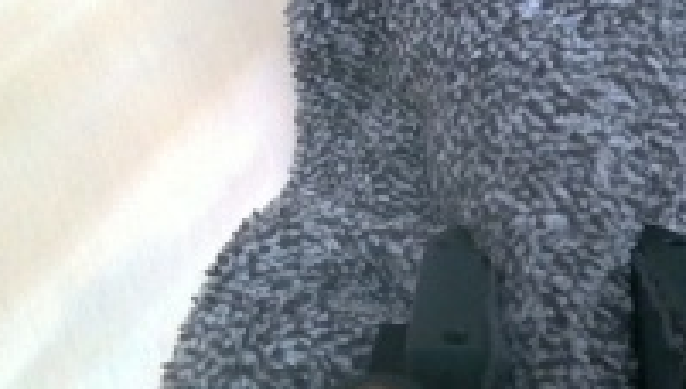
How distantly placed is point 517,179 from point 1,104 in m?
0.117

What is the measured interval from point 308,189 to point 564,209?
4.7cm

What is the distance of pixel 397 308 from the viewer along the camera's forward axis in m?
0.098

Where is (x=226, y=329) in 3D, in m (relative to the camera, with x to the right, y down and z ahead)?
(-0.014, 0.018, 0.099)

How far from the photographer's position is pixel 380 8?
0.115 m

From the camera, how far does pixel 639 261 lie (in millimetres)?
81

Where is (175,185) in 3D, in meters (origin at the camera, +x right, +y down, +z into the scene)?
(-0.032, -0.001, 0.157)

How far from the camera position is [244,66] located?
0.166m

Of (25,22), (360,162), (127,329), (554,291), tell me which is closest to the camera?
(554,291)

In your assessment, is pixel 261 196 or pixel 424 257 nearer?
pixel 424 257

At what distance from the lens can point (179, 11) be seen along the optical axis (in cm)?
17.1

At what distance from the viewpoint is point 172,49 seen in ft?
0.551

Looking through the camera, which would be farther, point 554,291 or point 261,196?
point 261,196

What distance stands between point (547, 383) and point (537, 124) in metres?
0.033

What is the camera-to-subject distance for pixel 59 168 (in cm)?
15.9

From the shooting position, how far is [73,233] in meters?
0.154

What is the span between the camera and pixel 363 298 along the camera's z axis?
0.100 meters

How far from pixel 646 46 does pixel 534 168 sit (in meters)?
0.024

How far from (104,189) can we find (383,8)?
73mm

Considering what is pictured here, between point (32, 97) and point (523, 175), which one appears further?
point (32, 97)

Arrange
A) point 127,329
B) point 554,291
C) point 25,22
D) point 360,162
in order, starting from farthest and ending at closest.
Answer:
point 25,22 → point 127,329 → point 360,162 → point 554,291

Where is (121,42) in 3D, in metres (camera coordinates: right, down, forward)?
(-0.045, -0.032, 0.169)
